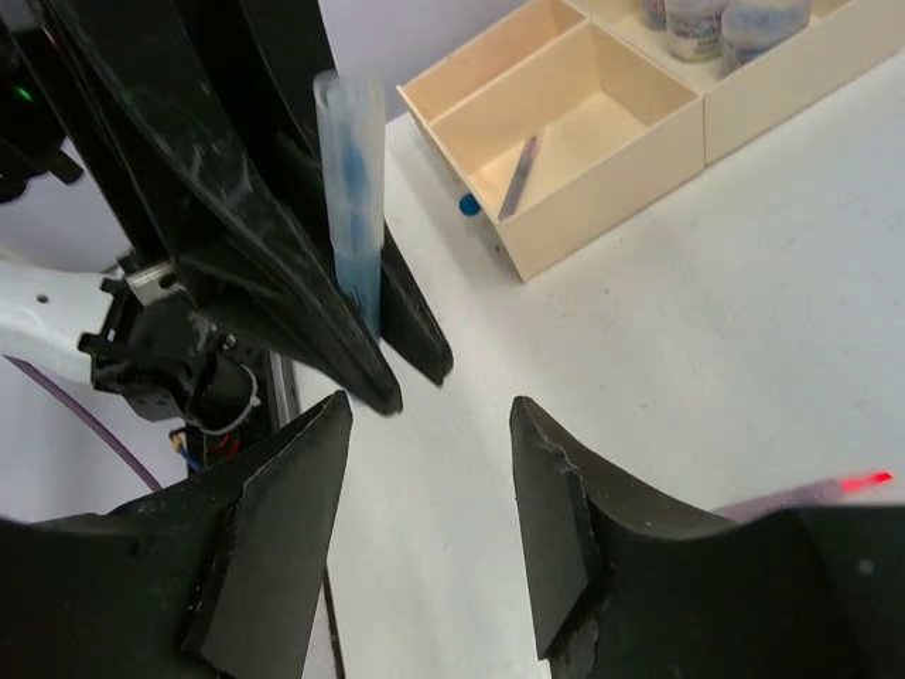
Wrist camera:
### Does the pink highlighter located at (827, 491) lie on the left-hand or right-hand side of the gripper?
A: right
B: left
A

### From the tips of the fingers, how far forward along the approach axis is the pink highlighter located at (827, 491)?
A: 8 cm
B: 5 cm
C: 14 cm
B

